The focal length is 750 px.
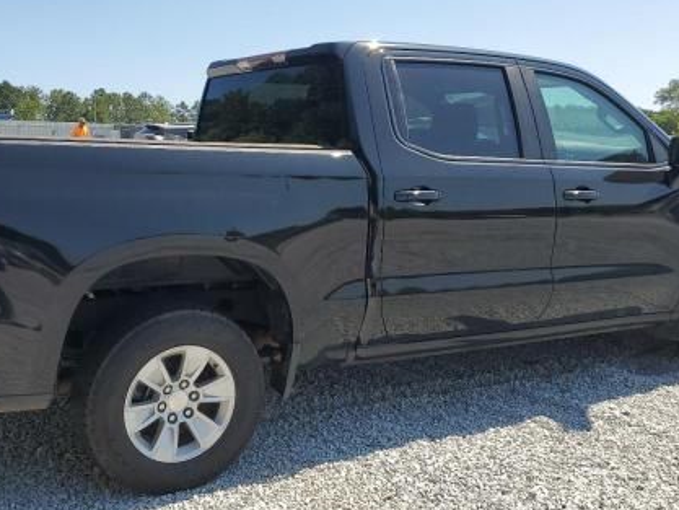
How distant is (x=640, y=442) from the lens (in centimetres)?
380

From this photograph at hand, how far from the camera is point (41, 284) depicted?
267cm

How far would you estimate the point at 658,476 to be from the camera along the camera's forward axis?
11.2ft

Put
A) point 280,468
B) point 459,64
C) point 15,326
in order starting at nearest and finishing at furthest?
1. point 15,326
2. point 280,468
3. point 459,64

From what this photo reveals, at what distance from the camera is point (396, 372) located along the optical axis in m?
4.75

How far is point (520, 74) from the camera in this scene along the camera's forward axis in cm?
417

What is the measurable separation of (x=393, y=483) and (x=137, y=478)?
1087mm

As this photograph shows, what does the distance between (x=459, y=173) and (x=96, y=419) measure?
2.05 metres

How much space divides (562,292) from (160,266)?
2.27 m

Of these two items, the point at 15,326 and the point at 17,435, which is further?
the point at 17,435

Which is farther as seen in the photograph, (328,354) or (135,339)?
(328,354)

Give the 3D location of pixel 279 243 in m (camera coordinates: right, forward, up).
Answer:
(-0.26, 3.15, 0.05)

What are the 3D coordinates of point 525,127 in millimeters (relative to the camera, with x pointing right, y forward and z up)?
(996, 4107, 685)

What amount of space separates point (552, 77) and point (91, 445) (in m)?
3.14

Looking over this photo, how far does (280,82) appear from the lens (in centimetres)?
398

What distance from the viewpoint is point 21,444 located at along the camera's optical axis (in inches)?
136

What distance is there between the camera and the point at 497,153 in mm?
3980

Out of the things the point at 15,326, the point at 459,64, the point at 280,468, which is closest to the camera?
the point at 15,326

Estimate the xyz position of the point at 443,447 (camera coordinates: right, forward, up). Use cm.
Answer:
(50, 362, -93)

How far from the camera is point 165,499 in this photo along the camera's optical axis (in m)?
3.02

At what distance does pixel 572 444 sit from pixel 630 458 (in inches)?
10.6

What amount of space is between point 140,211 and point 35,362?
693mm

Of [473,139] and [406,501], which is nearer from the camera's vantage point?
[406,501]
